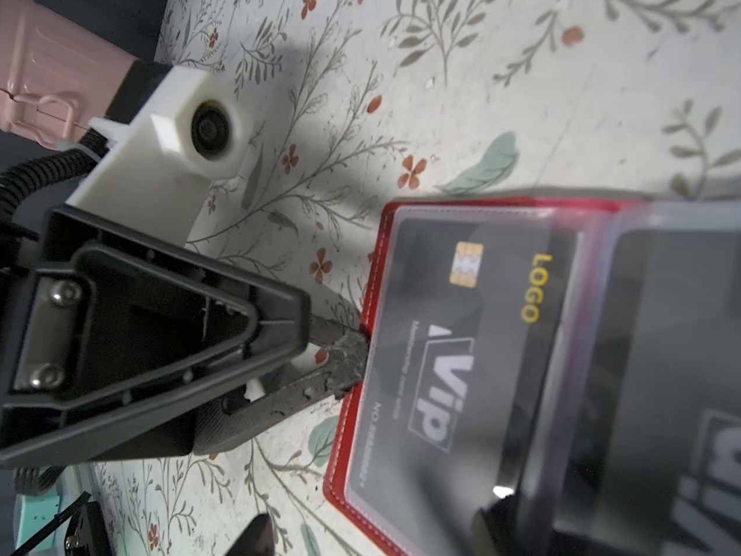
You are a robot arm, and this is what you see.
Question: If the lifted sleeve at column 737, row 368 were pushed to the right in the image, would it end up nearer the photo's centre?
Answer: No.

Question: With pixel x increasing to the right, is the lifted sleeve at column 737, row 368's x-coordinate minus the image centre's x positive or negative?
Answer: Positive.

